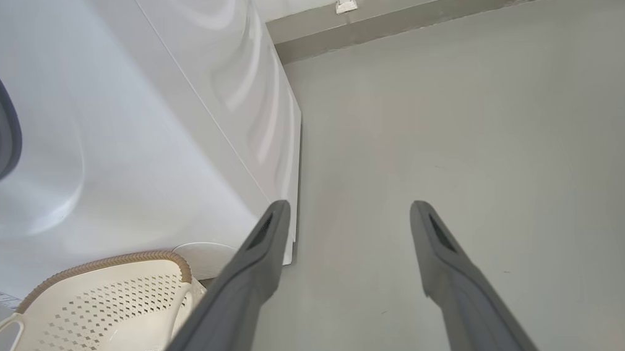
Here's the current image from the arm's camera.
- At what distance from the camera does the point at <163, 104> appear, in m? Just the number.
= 0.260
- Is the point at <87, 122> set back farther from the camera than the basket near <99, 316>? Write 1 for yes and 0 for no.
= 0
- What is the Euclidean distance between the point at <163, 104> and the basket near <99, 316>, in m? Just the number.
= 0.422
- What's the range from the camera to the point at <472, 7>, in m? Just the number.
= 0.805
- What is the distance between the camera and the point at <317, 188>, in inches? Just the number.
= 22.9
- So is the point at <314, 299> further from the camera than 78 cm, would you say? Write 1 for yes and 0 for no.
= 0
